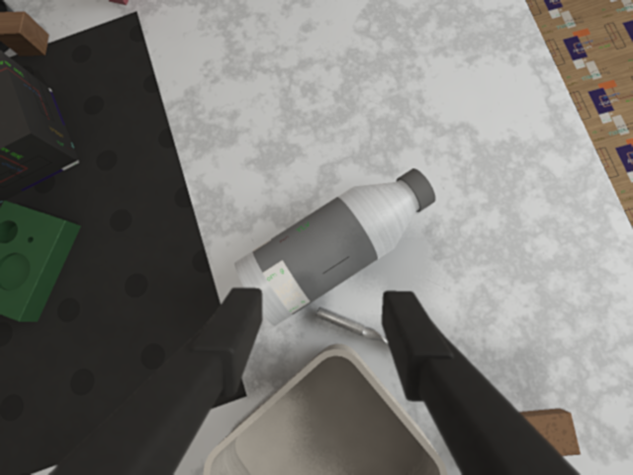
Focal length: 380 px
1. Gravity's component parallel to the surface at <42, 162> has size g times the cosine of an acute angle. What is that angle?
0°
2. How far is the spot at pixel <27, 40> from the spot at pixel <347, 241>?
35.2 cm
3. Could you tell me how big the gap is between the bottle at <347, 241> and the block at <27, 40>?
29.3 cm
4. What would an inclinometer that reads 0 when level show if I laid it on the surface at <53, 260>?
89°
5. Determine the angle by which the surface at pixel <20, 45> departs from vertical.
0°
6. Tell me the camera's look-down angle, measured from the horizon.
77°
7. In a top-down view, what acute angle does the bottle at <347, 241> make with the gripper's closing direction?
34°
